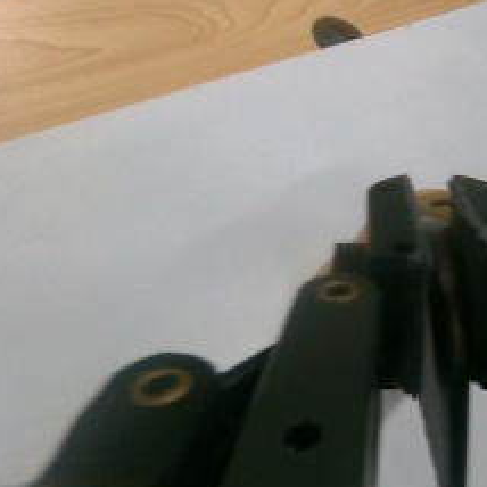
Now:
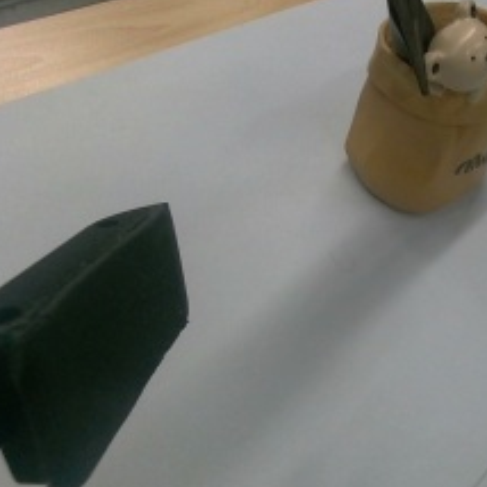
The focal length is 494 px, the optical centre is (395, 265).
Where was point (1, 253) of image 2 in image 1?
out of view
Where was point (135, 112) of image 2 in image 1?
[55, 212]
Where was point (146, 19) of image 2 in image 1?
[71, 35]
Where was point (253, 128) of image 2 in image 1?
[199, 249]
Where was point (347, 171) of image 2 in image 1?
hidden
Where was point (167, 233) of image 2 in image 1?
on the gripper
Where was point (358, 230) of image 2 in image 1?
hidden
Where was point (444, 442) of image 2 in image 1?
out of view
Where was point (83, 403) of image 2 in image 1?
on the gripper
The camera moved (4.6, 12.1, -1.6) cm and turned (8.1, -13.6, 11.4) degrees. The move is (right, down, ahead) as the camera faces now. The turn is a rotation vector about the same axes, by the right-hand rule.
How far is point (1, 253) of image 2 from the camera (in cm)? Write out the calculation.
Match in image 1: out of view, so can't triangulate
Estimated depth ~ 21.1 cm
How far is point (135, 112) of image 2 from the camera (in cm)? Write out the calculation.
Match in image 1: (55, 212)
Lens distortion: small
Without the rotation = (55, 212) rotated by (-8.1, 13.6, -11.4) degrees = (208, 334)
Disparity in y = 334 - 112 = 222 px
Pixels from centre = 334 - 265 = 69 px
Depth = (focal length * move down - pixels from centre * move ahead) / disparity = (494 * 12.1 - 69 * (-1.6)) / 222 = (5977.4 - (-110.4)) / 222 = 6087.8 / 222 = 27.4 cm
